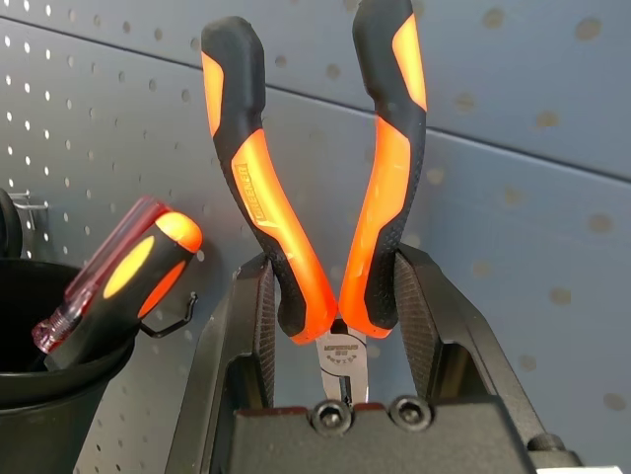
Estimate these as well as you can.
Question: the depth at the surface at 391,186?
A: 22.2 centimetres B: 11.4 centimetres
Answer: B

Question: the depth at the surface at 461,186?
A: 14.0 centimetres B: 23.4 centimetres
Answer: A

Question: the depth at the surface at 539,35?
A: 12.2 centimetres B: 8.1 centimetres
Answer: A

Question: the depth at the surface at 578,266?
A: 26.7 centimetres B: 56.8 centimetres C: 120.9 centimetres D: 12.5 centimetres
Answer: D

